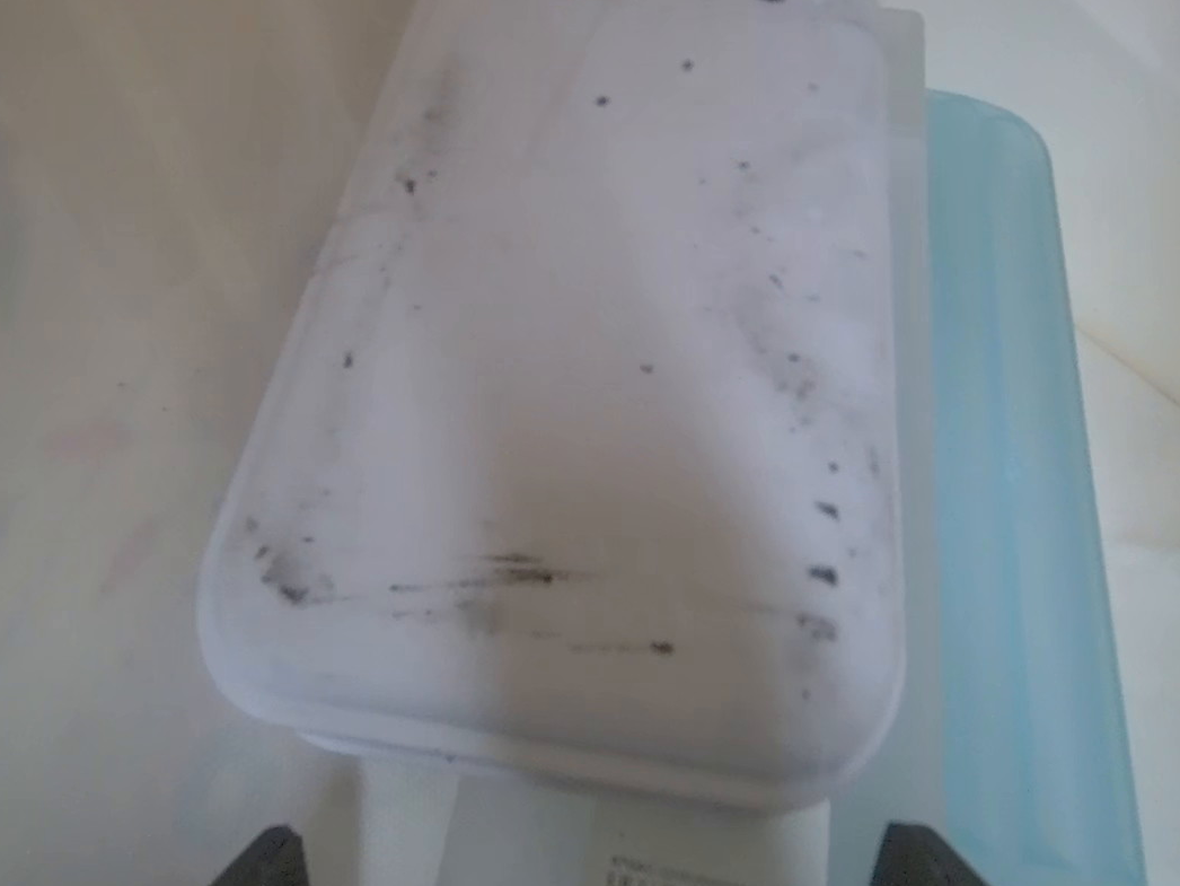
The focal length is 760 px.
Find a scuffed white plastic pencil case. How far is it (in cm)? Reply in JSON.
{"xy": [557, 546], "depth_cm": 8.7}
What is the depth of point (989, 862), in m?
0.109
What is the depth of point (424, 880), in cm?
12.4
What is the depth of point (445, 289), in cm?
10.3
